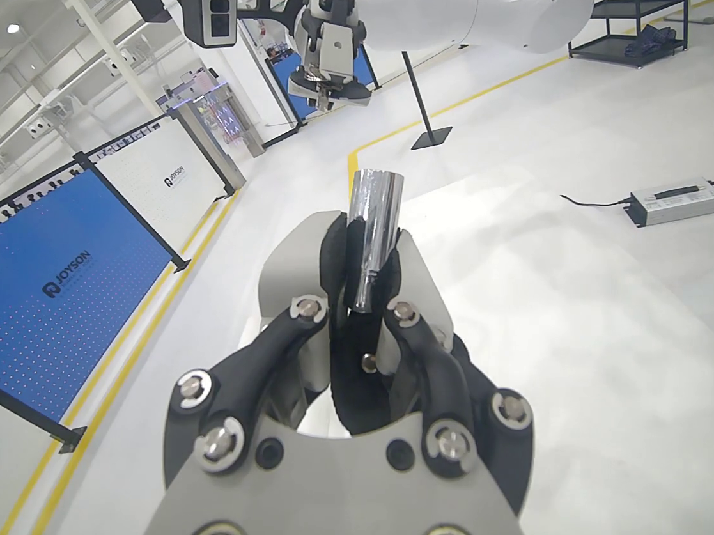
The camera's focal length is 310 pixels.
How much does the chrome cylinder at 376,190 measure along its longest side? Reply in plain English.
In real life, the chrome cylinder at 376,190 is about 5 centimetres long.
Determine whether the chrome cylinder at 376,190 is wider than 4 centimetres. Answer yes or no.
No.
